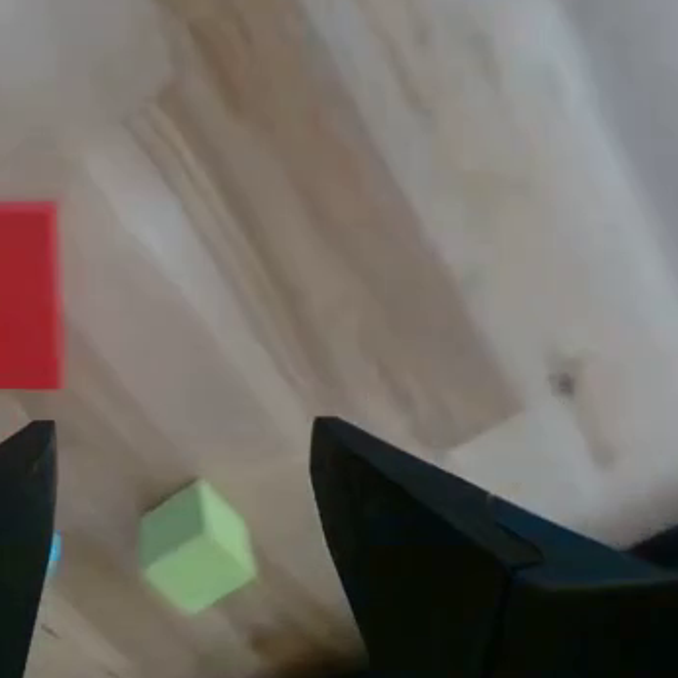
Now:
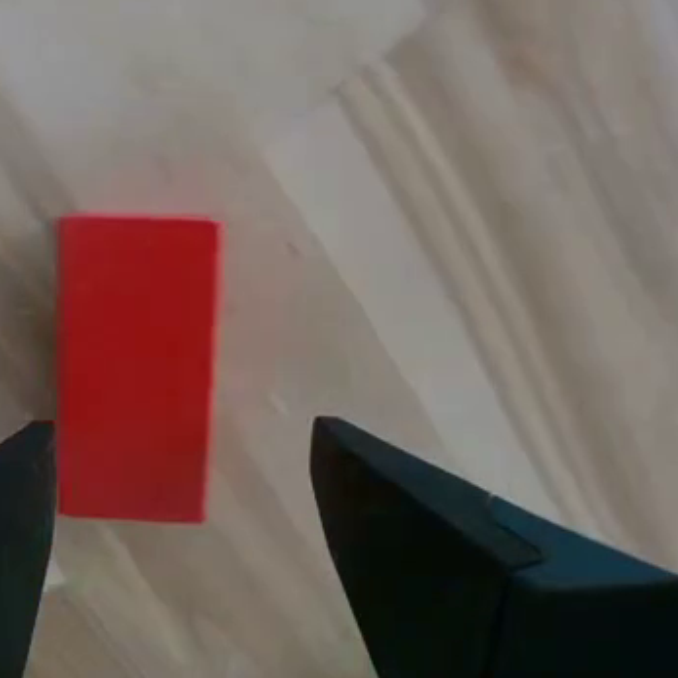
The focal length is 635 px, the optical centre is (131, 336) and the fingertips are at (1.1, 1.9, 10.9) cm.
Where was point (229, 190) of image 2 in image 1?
[63, 182]
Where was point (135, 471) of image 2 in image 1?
[13, 358]
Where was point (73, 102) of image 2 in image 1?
out of view
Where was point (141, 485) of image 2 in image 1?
[17, 365]
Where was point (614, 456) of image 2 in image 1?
[313, 336]
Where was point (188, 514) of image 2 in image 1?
[51, 384]
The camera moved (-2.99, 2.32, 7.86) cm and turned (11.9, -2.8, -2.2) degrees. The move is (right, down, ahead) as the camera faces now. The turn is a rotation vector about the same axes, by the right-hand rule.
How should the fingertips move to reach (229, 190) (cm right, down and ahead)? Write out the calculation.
In image 1: (63, 182)
Lens distortion: small
Without the rotation = (63, 182) rotated by (-11.9, 2.8, 2.2) degrees = (99, 315)
Disparity in x = 99 − 229 = -130 px
Pixels from centre = 99 − 131 = -32 px
Depth = (focal length × move right − pixels from centre × move ahead) / disparity = (635 × (-2.99) − (-32) × 7.86) / (-130) = (-1898.65 − (-251.52)) / (-130) = -1647.13 / (-130) = 12.7 cm
Right of the camera = (x − centre x) × depth / focal length = (229 − 131) × 12.7 / 635 = 2.0 cm
Down from the camera = (y − centre y) × depth / focal length = (190 − 336) × 12.7 / 635 = -2.9 cm
From the fingertips = (right, down, depth) − fingertips = (2.0, -2.9, 12.7) − (1.1, 1.9, 10.9) = (0.9, -4.8, 1.8) cm
Between the fingers? no
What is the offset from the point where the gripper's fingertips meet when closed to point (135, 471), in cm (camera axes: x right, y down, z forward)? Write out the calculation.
In image 1: (13, 358)
Lens distortion: small
Without the rotation = (13, 358) rotated by (-11.9, 2.8, 2.2) degrees = (39, 488)
Disparity in x = 39 − 135 = -96 px
Pixels from centre = 39 − 131 = -92 px
Depth = (focal length × move right − pixels from centre × move ahead) / disparity = (635 × (-2.99) − (-92) × 7.86) / (-96) = (-1898.65 − (-723.12)) / (-96) = -1175.53 / (-96) = 12.2 cm
Right of the camera = (x − centre x) × depth / focal length = (135 − 131) × 12.2 / 635 = 0.1 cm
Down from the camera = (y − centre y) × depth / focal length = (471 − 336) × 12.2 / 635 = 2.6 cm
From the fingertips = (right, down, depth) − fingertips = (0.1, 2.6, 12.2) − (1.1, 1.9, 10.9) = (-1.0, 0.7, 1.3) cm
Between the fingers? maybe
